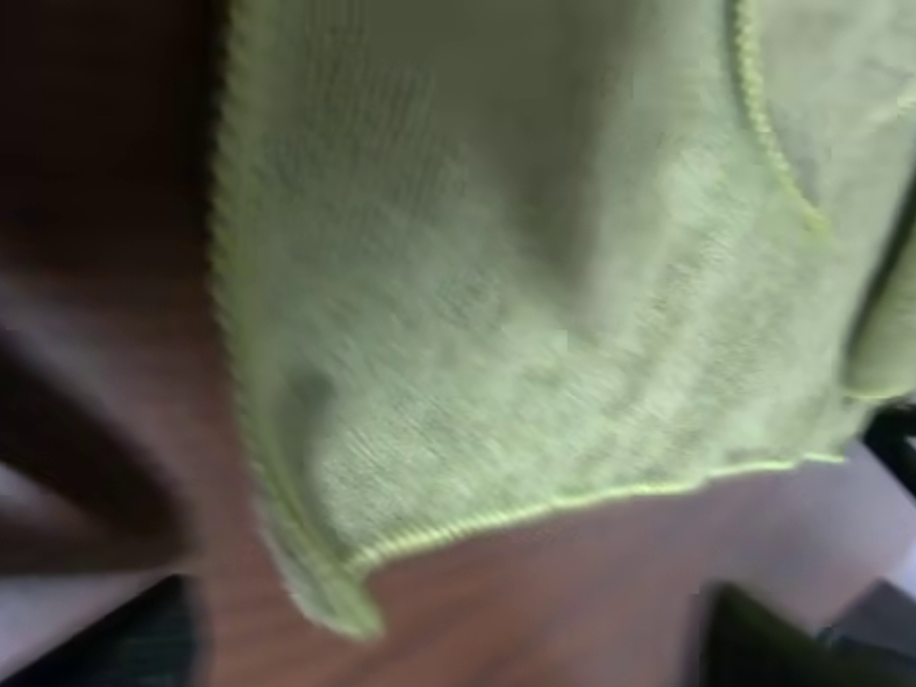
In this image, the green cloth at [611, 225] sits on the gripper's right.
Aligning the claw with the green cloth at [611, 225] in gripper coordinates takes 32 mm to the right and 43 mm up.
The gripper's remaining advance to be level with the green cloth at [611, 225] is 50 mm.
